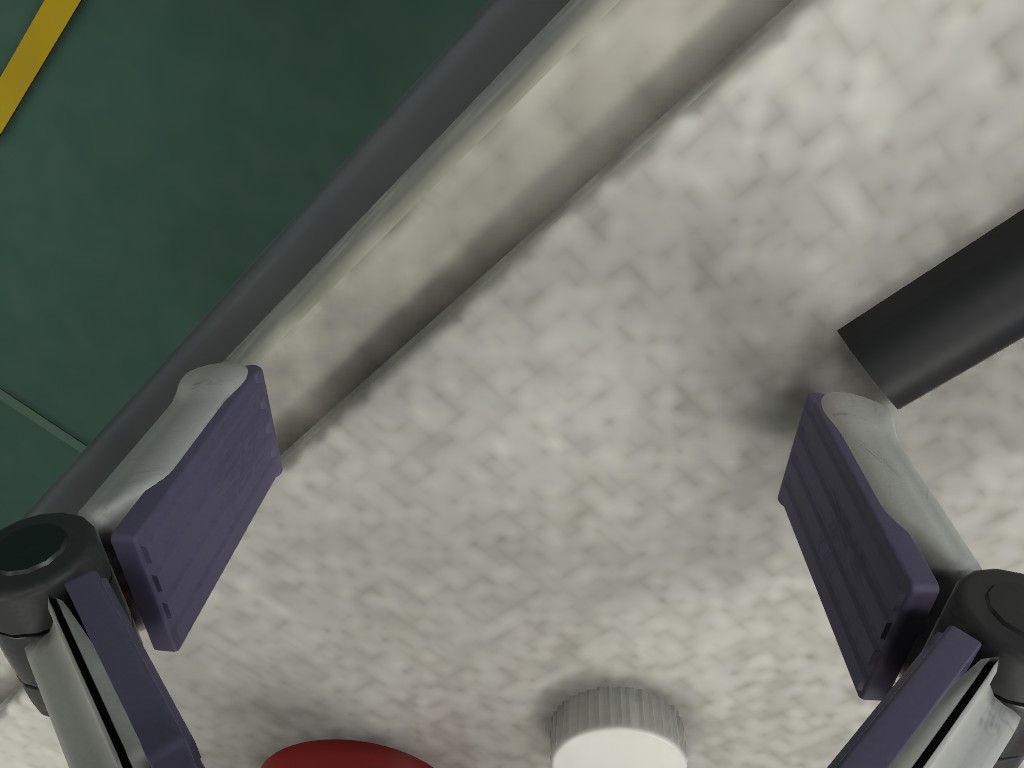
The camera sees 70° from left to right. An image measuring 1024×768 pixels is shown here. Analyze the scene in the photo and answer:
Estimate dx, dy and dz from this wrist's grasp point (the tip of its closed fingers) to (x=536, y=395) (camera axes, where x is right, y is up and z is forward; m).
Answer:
(0.002, 0.006, 0.008)

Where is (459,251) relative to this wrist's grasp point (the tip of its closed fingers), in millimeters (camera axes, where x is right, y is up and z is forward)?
(-13, 34, 4)

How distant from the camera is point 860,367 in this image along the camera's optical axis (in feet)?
0.45

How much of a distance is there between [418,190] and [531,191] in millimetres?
21

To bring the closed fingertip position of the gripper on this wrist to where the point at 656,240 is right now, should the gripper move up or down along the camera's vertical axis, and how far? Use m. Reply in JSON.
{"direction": "up", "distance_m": 0.033}

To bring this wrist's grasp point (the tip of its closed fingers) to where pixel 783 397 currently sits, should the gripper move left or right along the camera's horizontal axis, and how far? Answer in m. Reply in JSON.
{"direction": "right", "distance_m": 0.050}

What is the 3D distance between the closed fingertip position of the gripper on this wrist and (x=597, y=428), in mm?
19

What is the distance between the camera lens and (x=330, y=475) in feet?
0.52

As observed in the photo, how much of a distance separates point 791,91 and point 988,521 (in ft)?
0.34

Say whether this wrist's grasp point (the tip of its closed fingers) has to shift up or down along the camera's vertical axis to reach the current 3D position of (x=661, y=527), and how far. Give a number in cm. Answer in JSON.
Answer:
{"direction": "down", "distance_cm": 2.3}

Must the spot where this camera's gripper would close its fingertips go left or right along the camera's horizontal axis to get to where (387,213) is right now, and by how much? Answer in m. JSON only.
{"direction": "left", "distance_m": 0.027}

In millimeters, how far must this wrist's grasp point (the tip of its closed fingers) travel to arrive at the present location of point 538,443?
16

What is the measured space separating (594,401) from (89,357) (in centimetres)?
117.4

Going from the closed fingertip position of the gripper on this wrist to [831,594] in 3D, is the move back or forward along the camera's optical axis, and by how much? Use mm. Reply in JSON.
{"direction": "back", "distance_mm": 23}

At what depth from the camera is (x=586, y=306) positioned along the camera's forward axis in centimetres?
13.3

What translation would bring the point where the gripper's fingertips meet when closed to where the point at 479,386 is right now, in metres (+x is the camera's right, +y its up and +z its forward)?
(-0.009, 0.008, 0.008)

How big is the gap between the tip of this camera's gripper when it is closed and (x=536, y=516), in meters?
0.03

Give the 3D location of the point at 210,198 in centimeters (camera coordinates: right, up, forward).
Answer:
(-39.9, 24.5, 95.9)

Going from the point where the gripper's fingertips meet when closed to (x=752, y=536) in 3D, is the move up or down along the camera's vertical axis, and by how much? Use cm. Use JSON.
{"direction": "down", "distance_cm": 2.5}

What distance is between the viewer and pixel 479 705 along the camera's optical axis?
202mm
